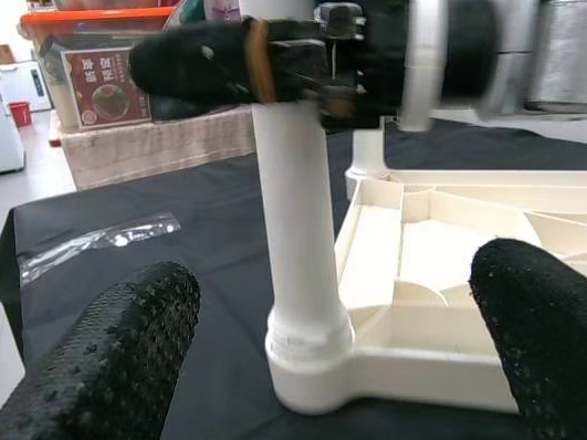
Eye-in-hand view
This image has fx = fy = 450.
**Question:** What's the range from the camera to pixel <345, 308>?
**Answer:** about 26.4 cm

**Question:** I'd like the distance from the camera to pixel <34, 317>.
**Answer:** about 37.4 cm

**Question:** Can you see whether pixel <79, 4> or pixel <359, 410> is farther from the camera?
**Answer:** pixel <79, 4>

**Question:** Please report the distance between the lens and pixel <378, 415>.
**Answer:** about 25.3 cm

